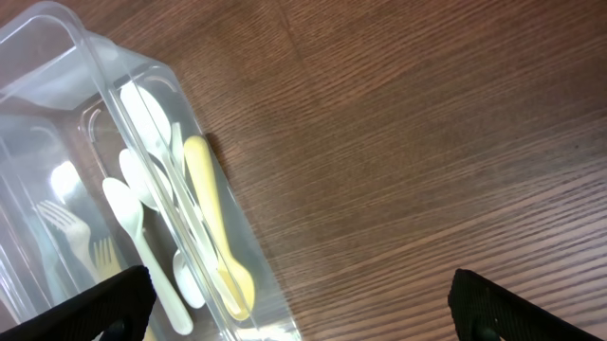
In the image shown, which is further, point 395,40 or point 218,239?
point 218,239

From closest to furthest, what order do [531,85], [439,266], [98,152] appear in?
[531,85] < [439,266] < [98,152]

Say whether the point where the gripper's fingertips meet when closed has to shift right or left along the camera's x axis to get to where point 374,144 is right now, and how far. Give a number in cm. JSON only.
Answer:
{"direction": "right", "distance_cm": 5.6}

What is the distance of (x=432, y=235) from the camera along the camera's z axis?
0.235 metres

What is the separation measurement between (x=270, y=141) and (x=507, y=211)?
0.608 ft

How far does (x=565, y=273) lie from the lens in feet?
0.722

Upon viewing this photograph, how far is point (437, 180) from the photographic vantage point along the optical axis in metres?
0.229

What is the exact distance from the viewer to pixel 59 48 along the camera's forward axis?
0.634 ft

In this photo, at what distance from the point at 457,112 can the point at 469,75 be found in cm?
2.6

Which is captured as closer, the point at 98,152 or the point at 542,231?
the point at 542,231

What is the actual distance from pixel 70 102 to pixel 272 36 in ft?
0.592

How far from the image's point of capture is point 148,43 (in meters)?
0.260

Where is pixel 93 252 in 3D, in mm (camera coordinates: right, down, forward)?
(-203, 81, 299)

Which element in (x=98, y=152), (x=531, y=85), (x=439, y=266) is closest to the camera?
(x=531, y=85)

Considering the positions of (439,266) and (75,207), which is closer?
(439,266)

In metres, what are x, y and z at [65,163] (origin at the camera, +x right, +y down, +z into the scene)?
(-0.224, -0.006, 0.290)

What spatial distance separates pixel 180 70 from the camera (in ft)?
0.844

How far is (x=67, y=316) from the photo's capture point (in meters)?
0.062

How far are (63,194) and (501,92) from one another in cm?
38.8

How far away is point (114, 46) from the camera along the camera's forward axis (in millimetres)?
214

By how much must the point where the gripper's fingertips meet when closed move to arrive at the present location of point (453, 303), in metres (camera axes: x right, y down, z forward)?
(0.047, 0.006, -0.002)

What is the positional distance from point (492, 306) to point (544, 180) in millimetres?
190

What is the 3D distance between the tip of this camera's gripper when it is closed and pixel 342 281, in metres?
0.173

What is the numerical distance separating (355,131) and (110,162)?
0.729 feet

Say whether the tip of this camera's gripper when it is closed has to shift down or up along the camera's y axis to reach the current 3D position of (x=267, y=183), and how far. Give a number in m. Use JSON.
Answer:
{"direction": "up", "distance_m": 0.023}

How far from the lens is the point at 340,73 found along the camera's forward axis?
0.232 meters

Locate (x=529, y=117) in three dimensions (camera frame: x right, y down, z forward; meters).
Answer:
(0.159, -0.036, 0.211)
